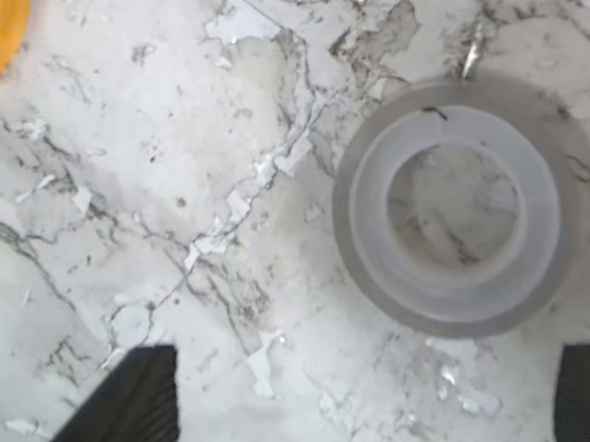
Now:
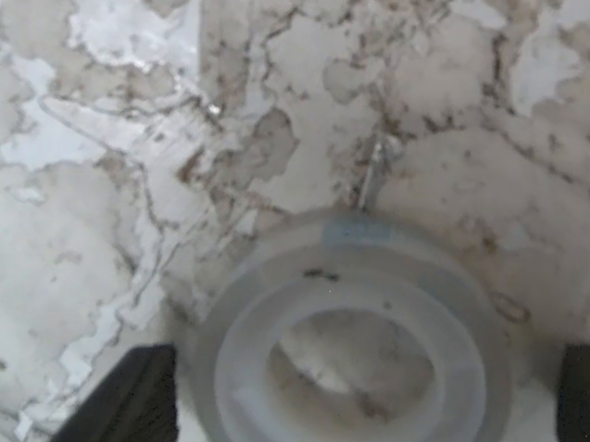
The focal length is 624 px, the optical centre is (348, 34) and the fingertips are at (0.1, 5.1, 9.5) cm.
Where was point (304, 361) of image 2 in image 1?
[413, 209]
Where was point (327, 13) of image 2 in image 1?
out of view
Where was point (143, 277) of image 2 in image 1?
[296, 131]
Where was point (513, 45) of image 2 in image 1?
out of view
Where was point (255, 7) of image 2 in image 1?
out of view
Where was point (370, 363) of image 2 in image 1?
[465, 215]
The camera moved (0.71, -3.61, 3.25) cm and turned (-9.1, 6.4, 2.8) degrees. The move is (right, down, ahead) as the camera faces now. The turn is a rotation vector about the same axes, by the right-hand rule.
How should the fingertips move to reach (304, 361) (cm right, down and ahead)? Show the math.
Same point in image 1: (413, 209)
Lens distortion: small
With the camera's turn undone = (413, 209) rotated by (9.1, -6.4, -2.8) degrees = (348, 104)
Shift in y = 104 - 361 = -257 px
Pixels from centre = 104 - 34 = 70 px
Depth = (focal length * move down - pixels from centre * move ahead) / shift = (624 * (-3.61) - 70 * 3.25) / (-257) = (-2252.64 - 227.5) / (-257) = -2480.14 / (-257) = 9.7 cm
Right of the camera ≈ -0.7 cm
Down from the camera ≈ 4.7 cm
From the fingertips = (right, down, depth) - fingertips = (-0.7, 4.7, 9.7) - (0.1, 5.1, 9.5) = (-0.8, -0.4, 0.2) cm
Is that point where the fingertips would close? yes
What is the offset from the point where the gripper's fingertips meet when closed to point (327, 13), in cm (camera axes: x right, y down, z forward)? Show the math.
Same point in image 1: out of view, so can't triangulate
Estimated depth ≈ 8.5 cm
Right of the camera = (x - centre x) * depth / focal length = (327 - 348) * 8.5 / 624 = -0.3 cm
Down from the camera = (y - centre y) * depth / focal length = (13 - 34) * 8.5 / 624 = -0.3 cm
From the fingertips = (right, down, depth) - fingertips = (-0.3, -0.3, 8.5) - (0.1, 5.1, 9.5) = (-0.4, -5.4, -1.0) cm
Is that point where the fingertips would close? no
